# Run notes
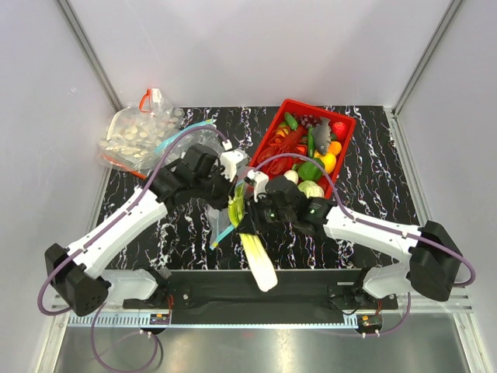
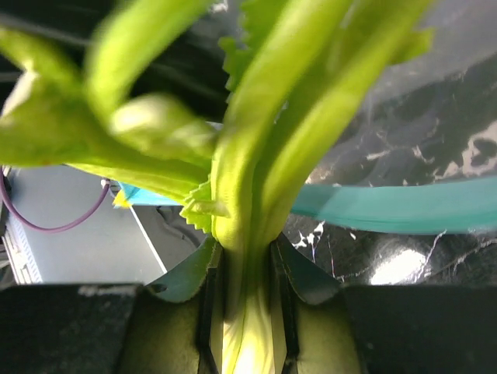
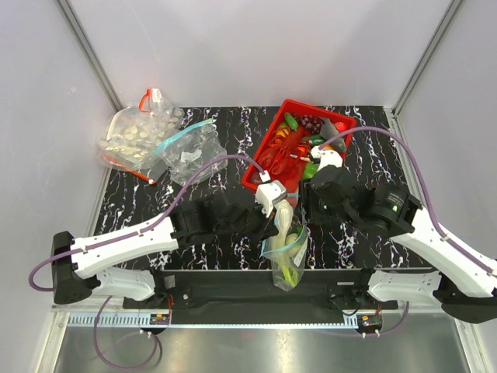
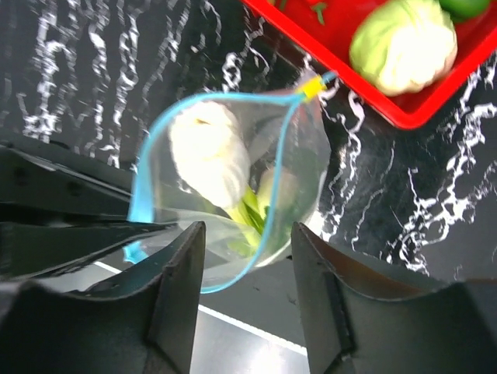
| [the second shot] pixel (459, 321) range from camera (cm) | 3 |
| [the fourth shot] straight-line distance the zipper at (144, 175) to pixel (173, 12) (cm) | 34 |
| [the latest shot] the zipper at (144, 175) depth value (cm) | 18 |
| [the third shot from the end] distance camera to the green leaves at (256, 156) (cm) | 10 |
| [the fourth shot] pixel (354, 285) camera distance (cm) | 7 |
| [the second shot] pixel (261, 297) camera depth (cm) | 11 |
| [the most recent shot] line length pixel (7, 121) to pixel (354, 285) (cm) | 63 |
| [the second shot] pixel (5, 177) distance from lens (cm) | 70 |
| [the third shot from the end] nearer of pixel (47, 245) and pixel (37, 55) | pixel (37, 55) |
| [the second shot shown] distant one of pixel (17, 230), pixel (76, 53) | pixel (17, 230) |
